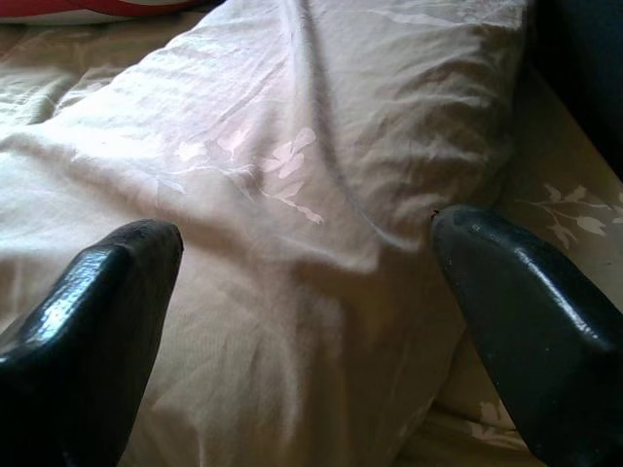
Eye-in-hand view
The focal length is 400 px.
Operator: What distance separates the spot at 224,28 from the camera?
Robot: The spot at 224,28 sits about 37.8 cm away.
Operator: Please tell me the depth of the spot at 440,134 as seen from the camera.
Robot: The spot at 440,134 sits about 23.4 cm away.
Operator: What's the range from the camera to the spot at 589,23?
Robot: Roughly 36.3 cm from the viewpoint.
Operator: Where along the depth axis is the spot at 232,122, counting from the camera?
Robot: Depth: 26.0 cm.
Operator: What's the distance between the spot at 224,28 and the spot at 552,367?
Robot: Somewhere around 40.3 cm.
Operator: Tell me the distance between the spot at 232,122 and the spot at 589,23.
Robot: Estimated: 35.3 cm.
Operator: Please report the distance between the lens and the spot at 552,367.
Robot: I'd estimate 6.3 cm.
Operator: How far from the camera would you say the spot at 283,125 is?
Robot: I'd estimate 24.2 cm.
